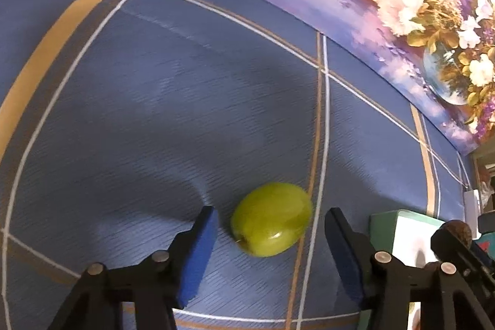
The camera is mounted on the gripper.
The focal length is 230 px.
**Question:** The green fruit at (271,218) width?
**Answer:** 48 millimeters

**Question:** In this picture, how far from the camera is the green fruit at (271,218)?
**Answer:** 115 millimeters

